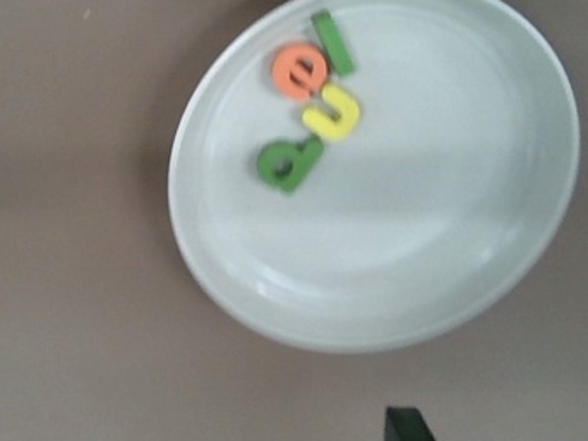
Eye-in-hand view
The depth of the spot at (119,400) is 40.3 cm.
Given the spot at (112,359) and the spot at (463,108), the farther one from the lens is the spot at (112,359).
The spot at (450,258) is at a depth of 37.2 cm.
